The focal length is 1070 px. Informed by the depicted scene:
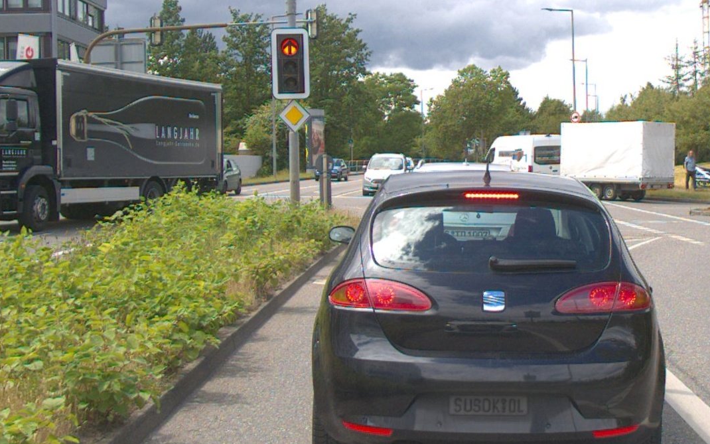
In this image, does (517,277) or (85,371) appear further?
(85,371)

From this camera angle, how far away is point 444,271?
4.96 m

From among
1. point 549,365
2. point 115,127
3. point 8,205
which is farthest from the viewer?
point 115,127

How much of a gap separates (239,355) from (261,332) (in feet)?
3.23

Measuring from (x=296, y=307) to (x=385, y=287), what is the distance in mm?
6400

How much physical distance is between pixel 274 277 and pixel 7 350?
16.7ft

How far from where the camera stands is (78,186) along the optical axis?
79.8 ft

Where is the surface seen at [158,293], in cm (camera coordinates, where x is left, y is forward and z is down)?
(144, 808, 49)

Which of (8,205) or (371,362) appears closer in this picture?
(371,362)

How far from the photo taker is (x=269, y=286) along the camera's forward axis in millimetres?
11417

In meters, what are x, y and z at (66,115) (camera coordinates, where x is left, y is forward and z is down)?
(6.19, 23.67, -2.21)

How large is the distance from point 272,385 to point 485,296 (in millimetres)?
3079

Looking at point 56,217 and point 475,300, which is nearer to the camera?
point 475,300

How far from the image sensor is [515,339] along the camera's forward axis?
470 cm

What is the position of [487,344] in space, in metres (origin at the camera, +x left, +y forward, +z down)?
(-0.58, 4.69, 0.51)

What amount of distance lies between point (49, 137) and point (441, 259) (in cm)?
1936

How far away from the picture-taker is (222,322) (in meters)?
8.04

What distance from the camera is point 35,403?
5.70m

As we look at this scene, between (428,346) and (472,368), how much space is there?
23 cm

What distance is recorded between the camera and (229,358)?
8275 millimetres

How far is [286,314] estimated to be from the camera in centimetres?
1072

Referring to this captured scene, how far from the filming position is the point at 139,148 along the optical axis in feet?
86.0

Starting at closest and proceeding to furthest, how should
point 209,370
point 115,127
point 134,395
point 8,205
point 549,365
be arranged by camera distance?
point 549,365
point 134,395
point 209,370
point 8,205
point 115,127
